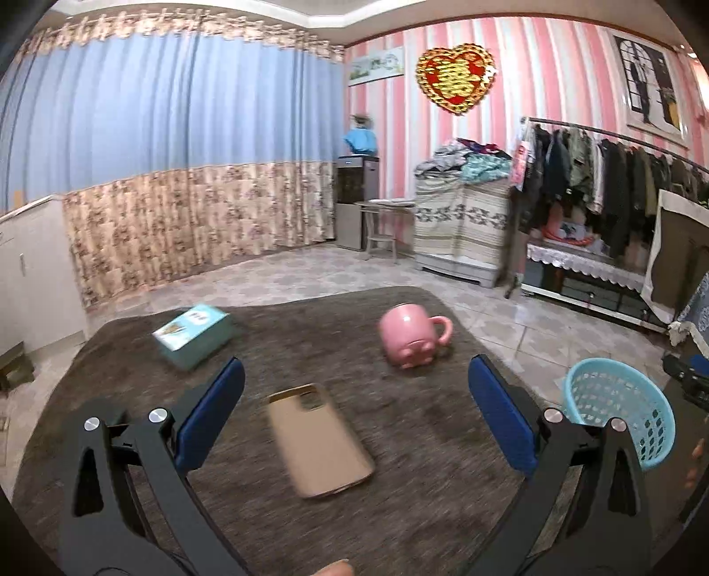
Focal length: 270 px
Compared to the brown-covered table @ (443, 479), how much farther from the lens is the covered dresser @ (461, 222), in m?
1.76 m
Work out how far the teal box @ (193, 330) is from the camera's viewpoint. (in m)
0.35 m
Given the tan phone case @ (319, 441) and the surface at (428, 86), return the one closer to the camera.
the tan phone case @ (319, 441)
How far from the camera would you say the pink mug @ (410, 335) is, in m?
0.35 m
